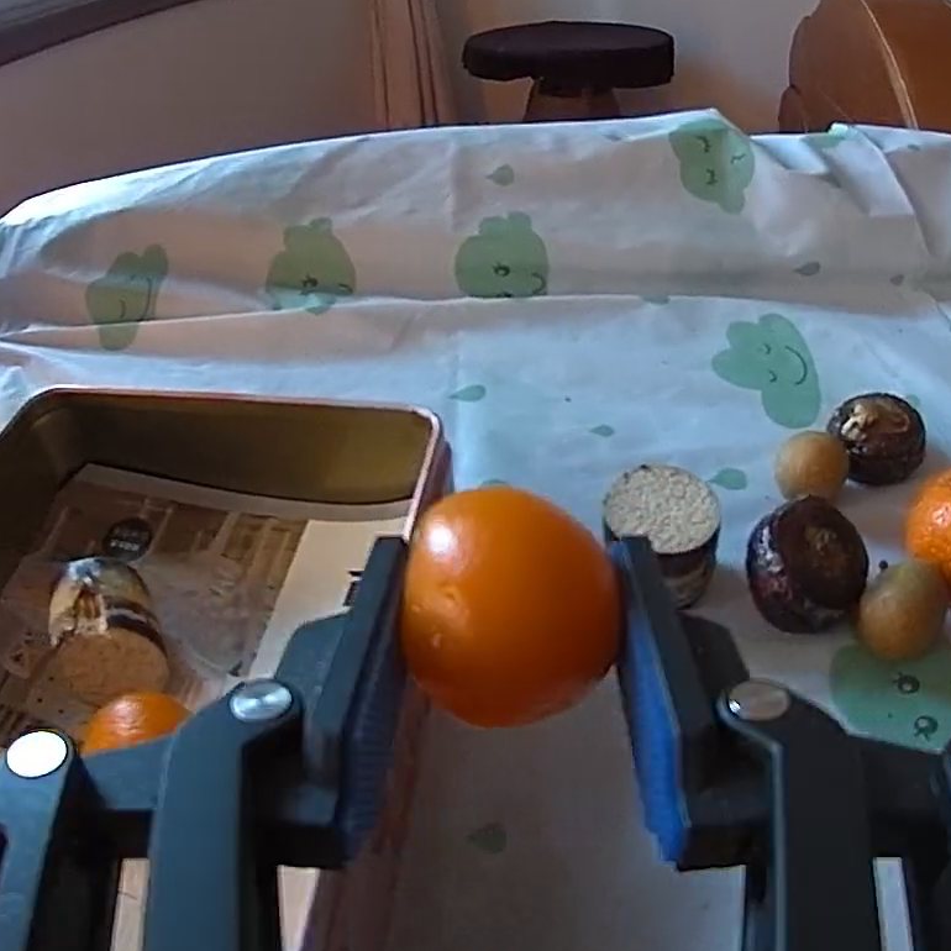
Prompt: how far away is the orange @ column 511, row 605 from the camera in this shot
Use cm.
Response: 9.7 centimeters

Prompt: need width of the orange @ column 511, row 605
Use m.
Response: 0.031 meters

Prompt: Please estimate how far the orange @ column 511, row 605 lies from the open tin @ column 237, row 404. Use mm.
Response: 147 millimeters

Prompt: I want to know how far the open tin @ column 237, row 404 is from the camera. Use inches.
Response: 8.6 inches

